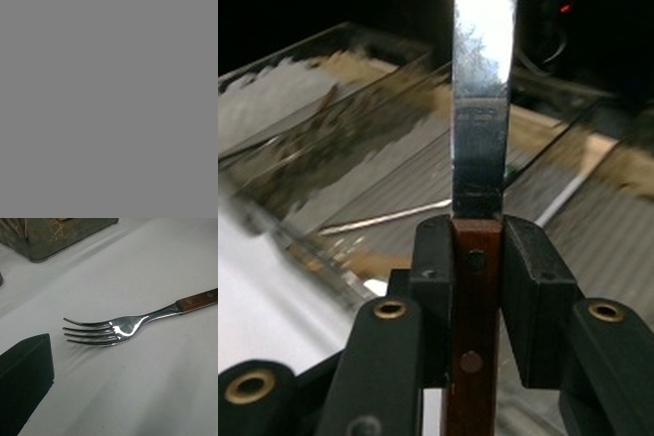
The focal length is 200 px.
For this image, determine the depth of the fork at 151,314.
17.3 centimeters.
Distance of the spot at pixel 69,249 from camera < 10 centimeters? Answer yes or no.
No.
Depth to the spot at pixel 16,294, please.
18.4 centimeters.
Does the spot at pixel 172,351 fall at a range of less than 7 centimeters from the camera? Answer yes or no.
No.
